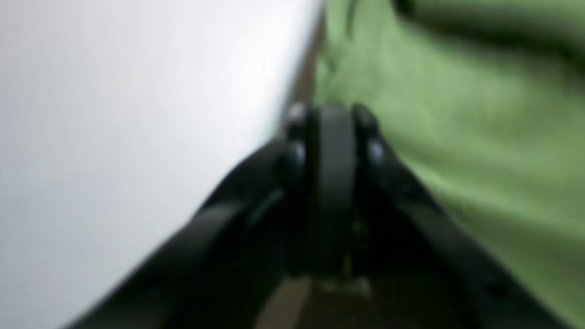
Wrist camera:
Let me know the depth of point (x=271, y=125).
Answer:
About 19.1 cm.
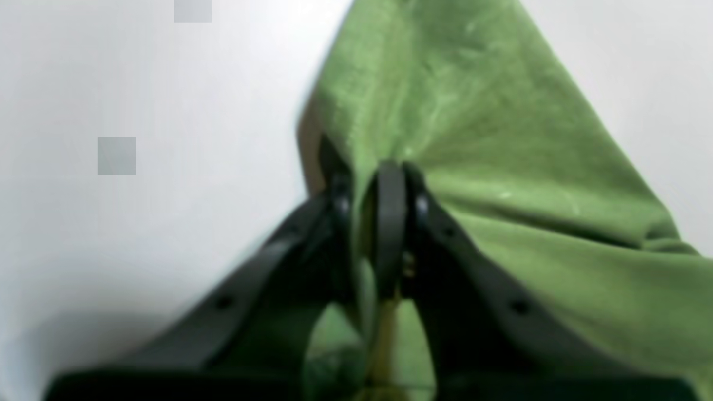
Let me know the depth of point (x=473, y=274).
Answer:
About 7.1 cm.
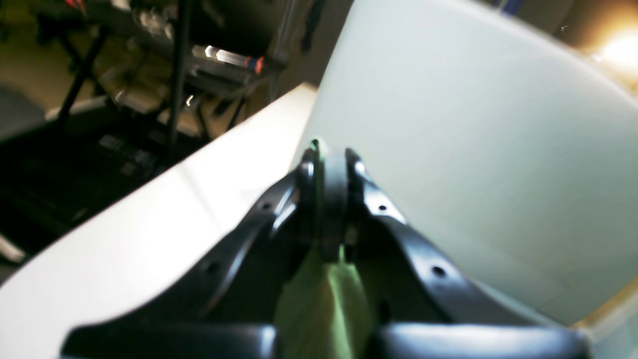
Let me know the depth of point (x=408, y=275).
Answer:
About 6.3 cm.
